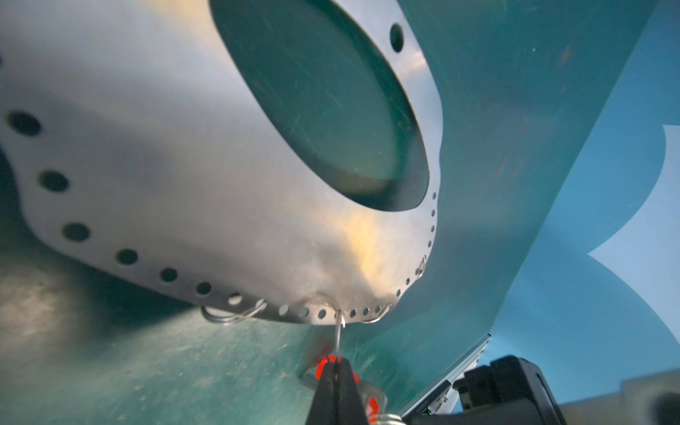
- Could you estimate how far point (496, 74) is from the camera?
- 6.0 in.
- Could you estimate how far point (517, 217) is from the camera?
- 12.6 in.
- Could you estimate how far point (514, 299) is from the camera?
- 20.0 in.
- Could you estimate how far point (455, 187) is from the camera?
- 7.0 in.
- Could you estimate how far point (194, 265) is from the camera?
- 2.9 in.
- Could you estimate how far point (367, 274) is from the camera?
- 5.2 in.
